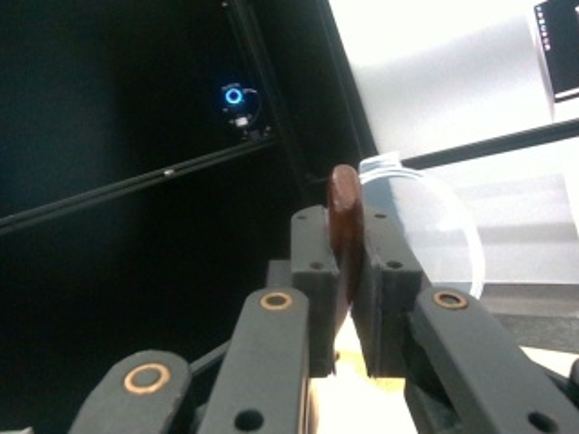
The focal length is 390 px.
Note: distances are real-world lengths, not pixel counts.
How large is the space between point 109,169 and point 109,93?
0.780 ft

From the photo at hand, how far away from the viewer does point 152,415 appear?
0.166 feet

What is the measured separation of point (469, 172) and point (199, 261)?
3.966 ft

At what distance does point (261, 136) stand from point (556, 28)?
116.4 cm

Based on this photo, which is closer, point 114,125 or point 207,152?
point 114,125

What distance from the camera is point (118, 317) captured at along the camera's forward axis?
1.23 m

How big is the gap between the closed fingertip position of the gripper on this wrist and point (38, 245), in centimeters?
120.5

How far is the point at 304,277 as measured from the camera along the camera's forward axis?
0.258 ft

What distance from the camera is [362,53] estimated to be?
1.83 meters

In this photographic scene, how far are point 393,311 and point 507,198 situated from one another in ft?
5.98

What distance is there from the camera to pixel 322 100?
1541mm

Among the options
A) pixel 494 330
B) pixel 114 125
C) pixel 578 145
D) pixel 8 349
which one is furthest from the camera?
pixel 578 145

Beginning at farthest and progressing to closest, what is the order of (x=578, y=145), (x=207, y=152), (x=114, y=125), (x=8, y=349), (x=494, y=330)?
(x=578, y=145) → (x=207, y=152) → (x=114, y=125) → (x=8, y=349) → (x=494, y=330)

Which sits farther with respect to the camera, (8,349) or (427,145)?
(427,145)

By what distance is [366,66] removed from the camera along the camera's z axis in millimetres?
1843

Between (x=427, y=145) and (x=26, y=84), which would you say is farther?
(x=427, y=145)

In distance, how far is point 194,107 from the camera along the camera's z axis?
55.76 inches

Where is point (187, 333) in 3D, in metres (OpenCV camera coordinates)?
(-0.349, 0.401, 1.360)

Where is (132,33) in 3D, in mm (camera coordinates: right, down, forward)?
(-505, -595, 1284)

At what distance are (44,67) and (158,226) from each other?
1.813 feet

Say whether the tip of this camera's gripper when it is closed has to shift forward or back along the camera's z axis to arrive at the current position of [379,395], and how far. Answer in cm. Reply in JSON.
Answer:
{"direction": "forward", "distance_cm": 19.9}

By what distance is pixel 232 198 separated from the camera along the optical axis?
4.895 feet

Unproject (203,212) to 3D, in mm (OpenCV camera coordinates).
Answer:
(-304, -16, 1415)

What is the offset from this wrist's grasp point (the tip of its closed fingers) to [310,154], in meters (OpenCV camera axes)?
(0.076, -0.268, 1.538)

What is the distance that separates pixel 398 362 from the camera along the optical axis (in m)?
0.08

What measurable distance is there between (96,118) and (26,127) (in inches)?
7.29

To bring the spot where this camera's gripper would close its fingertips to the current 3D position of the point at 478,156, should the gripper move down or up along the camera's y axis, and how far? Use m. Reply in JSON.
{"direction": "up", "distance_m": 0.179}
